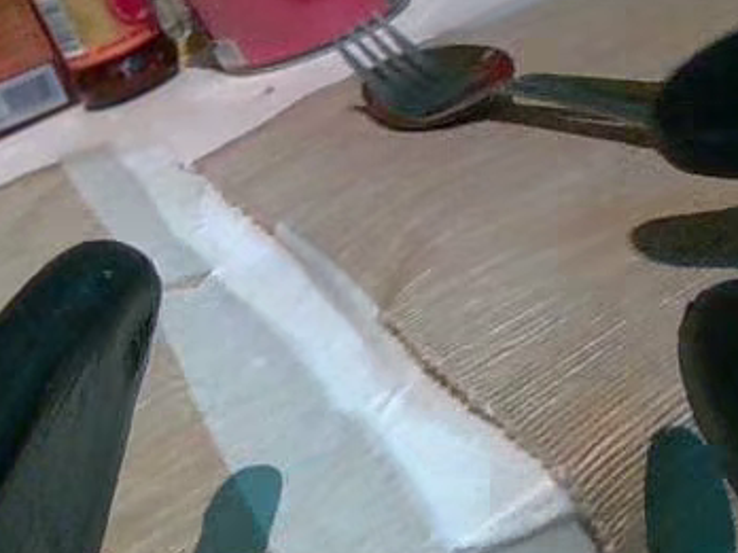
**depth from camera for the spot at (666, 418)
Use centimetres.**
13.8 centimetres

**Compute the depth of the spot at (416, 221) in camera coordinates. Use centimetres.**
21.6 centimetres

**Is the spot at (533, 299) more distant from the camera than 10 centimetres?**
Yes

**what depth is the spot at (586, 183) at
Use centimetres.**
20.2 centimetres

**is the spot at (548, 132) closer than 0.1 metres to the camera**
No

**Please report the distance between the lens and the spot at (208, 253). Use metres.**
0.245 metres

